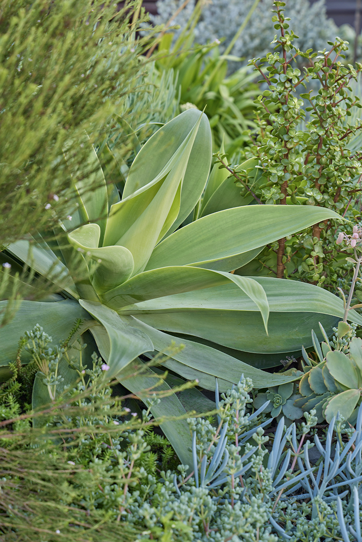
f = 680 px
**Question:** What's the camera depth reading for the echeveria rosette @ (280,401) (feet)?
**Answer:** The echeveria rosette @ (280,401) is at a depth of 4.3 feet.

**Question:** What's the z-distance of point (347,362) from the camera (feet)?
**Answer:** Measured from the camera, point (347,362) is 4.1 feet away.

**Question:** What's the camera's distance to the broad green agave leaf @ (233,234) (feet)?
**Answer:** The broad green agave leaf @ (233,234) lies at roughly 4.7 feet from the camera.

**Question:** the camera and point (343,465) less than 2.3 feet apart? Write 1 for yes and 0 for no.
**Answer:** 0

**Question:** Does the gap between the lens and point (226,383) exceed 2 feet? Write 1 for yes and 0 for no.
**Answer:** 1

